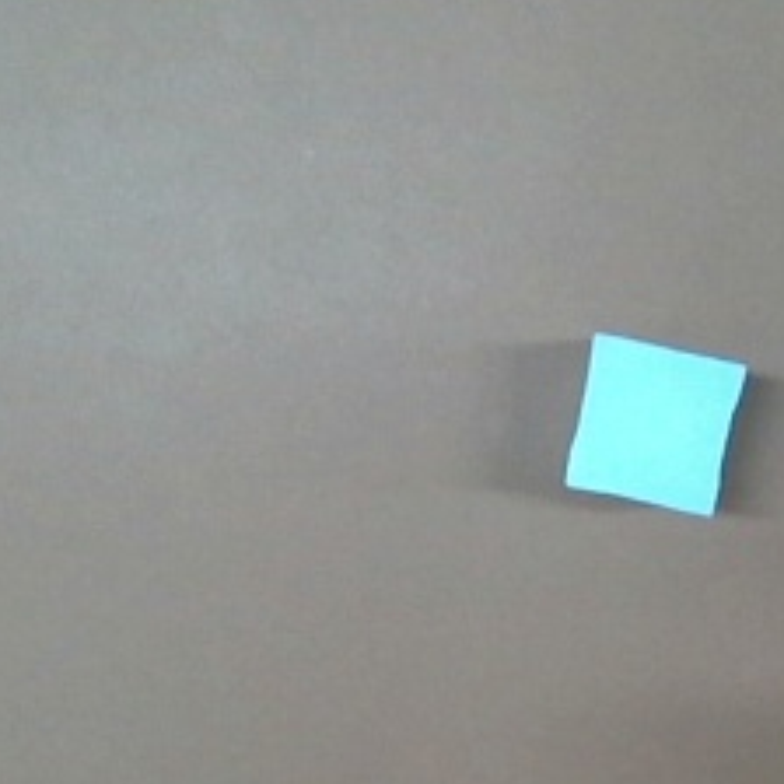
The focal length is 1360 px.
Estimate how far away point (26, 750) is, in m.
0.617
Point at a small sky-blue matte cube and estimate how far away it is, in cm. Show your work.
Pixel: (659, 404)
Endpoints: (638, 499), (671, 348)
Span in pixels = √((671 - 638)² + (499 - 348)²) = 155 px
True span ≈ 5.9 cm
Distance from the camera = focal length · true span / span in pixels = 1360 · 5.9 / 155 = 51.8 cm
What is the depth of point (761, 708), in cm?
60.1
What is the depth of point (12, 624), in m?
0.608
